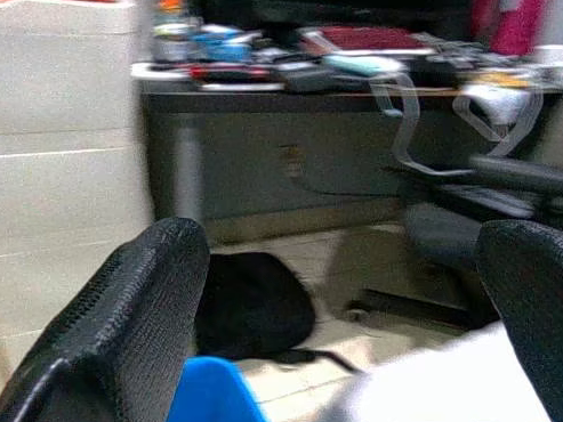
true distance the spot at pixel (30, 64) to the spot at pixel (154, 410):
73 cm
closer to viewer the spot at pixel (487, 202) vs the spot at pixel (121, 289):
The spot at pixel (121, 289)
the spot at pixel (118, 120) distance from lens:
75 cm
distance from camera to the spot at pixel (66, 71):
69 cm
